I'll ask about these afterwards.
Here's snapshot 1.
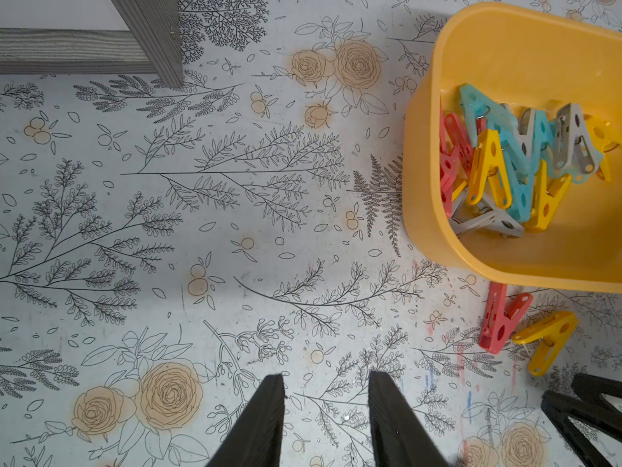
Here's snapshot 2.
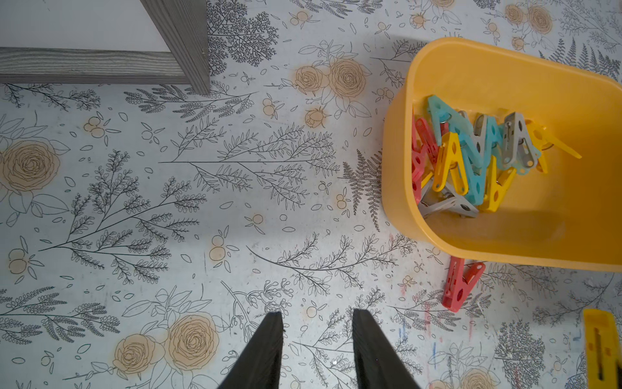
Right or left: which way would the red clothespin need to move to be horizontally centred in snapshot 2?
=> Left.
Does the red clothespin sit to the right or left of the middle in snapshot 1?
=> Right.
